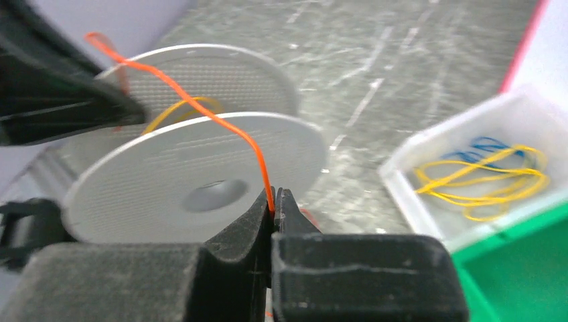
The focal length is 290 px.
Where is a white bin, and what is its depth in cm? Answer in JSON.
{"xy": [517, 117], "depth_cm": 32.6}
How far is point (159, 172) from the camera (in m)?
0.174
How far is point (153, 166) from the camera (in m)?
0.168
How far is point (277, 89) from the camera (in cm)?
24.2
